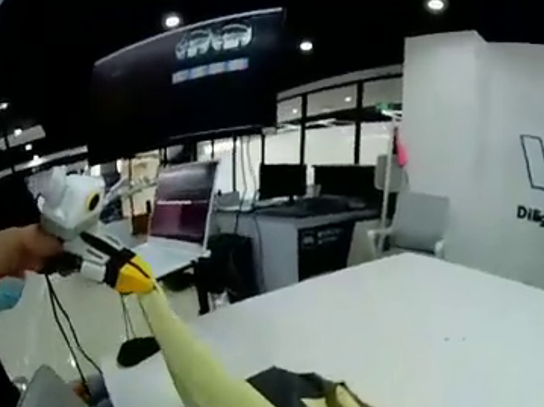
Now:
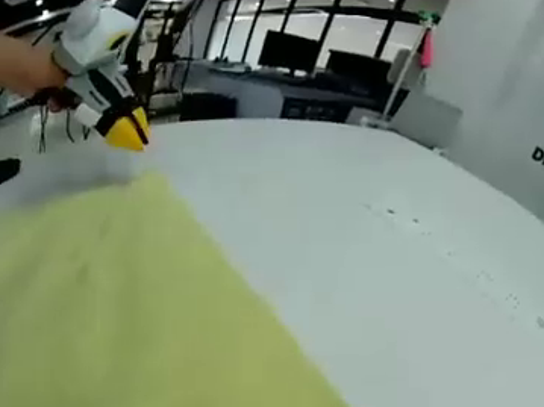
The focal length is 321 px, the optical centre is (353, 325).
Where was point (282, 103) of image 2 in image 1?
[297, 236]
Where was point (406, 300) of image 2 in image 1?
[477, 391]
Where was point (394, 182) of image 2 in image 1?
[437, 312]
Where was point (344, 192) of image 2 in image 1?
[416, 334]
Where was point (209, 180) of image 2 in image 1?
[339, 348]
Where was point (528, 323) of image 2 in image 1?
[541, 379]
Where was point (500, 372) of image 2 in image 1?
out of view
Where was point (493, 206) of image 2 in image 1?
[502, 299]
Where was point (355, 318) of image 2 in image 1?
out of view
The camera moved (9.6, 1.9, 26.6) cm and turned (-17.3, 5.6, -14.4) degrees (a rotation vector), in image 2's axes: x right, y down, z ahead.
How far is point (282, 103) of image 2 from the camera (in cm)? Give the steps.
In image 1: (297, 236)
Lens distortion: too large to triangulate
Estimated depth ≈ 166.1 cm
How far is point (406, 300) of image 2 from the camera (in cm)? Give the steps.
In image 1: (477, 391)
Lens distortion: too large to triangulate
Estimated depth ≈ 26.5 cm
